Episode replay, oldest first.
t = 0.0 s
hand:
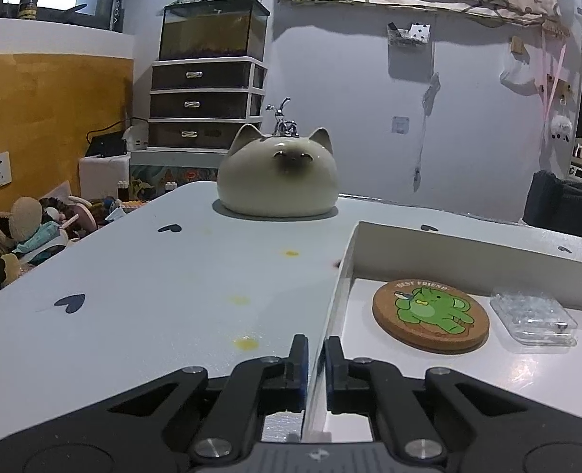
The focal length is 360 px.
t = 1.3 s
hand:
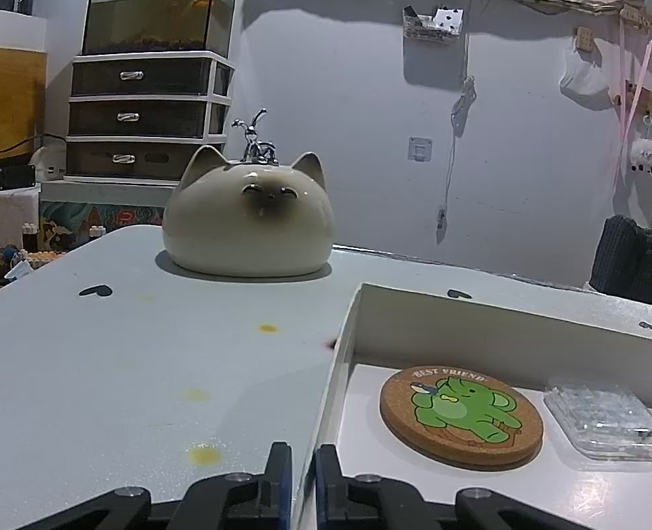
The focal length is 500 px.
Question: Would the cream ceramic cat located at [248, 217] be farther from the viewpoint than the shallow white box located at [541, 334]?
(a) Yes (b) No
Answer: (a)

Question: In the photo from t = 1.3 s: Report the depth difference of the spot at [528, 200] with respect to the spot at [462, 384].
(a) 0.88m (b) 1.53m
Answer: (a)

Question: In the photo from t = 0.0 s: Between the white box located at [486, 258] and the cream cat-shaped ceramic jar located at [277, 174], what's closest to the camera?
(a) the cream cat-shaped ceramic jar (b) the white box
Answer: (b)

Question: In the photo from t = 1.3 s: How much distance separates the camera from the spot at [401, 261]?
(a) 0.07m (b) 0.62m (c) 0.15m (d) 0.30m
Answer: (b)

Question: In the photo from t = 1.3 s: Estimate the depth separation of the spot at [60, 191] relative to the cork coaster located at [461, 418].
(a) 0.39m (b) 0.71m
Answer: (b)

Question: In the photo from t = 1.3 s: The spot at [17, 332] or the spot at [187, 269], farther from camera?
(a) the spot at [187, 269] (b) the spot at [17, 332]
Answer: (a)

